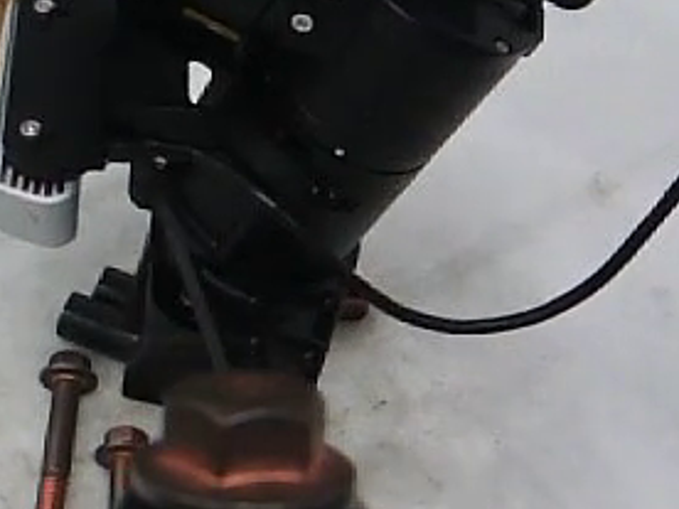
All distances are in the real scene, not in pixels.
> how far apart the spot at pixel (623,350) and the spot at pixel (254,357)
Answer in a sentence.
As the crow flies, the spot at pixel (623,350) to the spot at pixel (254,357) is 244 mm.
> The spot at pixel (579,261) and the spot at pixel (576,57): how much farther off is the second one? Answer in a sentence.
Subtracting the depth of the spot at pixel (579,261) from that of the spot at pixel (576,57) gives 104 mm.
> please estimate depth for the spot at pixel (89,244)
Answer in a sentence.
The camera's distance to the spot at pixel (89,244) comes out to 474 mm.
> Tell me the distance from the viewpoint to the spot at pixel (616,345). Answer in a sentence.
The spot at pixel (616,345) sits 530 mm from the camera.
> Estimate the distance between the camera and the spot at pixel (254,357). Answer in a sentence.
The spot at pixel (254,357) appears at a camera distance of 332 mm.
> What's the depth of the spot at pixel (257,247) in this frame? Answer in a sentence.
As far as I can tell, the spot at pixel (257,247) is 336 mm from the camera.
